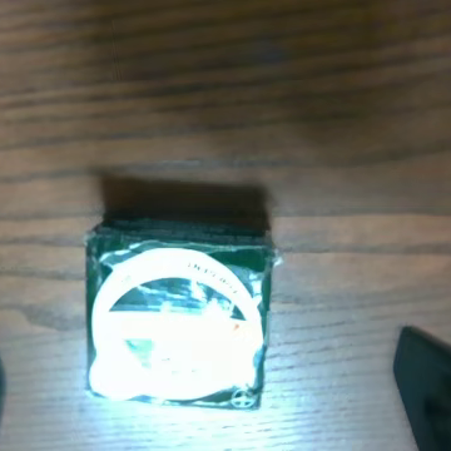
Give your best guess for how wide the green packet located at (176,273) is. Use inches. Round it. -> 2
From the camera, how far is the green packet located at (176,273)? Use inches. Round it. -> 5
